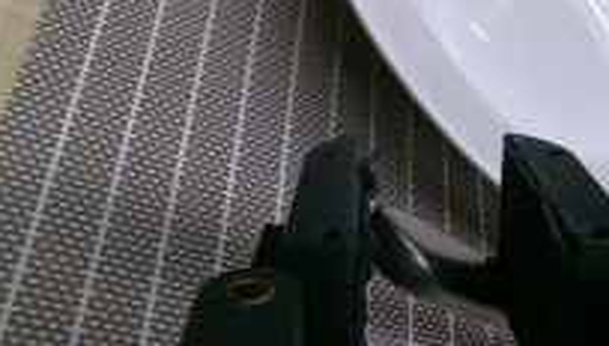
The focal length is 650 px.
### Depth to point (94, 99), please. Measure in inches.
~6.1 in

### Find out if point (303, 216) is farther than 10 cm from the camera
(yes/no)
no

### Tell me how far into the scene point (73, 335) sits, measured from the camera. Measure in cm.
~13.1 cm

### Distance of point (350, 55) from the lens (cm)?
~19.5 cm

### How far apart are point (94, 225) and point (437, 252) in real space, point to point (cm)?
~7.8 cm

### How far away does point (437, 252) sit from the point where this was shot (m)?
~0.096 m

